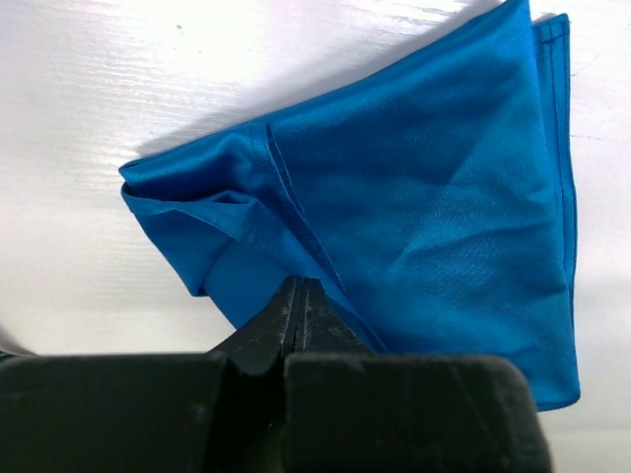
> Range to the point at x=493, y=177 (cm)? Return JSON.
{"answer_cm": 17.2}
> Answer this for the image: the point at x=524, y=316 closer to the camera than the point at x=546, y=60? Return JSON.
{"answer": false}
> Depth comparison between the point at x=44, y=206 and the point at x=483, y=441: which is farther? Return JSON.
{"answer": "point at x=44, y=206"}
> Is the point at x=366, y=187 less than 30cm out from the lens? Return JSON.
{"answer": true}
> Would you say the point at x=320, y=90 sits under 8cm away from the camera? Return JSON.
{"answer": false}
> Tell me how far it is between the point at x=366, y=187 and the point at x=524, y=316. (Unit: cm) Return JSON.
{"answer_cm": 12.6}
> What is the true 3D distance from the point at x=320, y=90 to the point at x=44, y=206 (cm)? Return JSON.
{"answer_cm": 13.1}
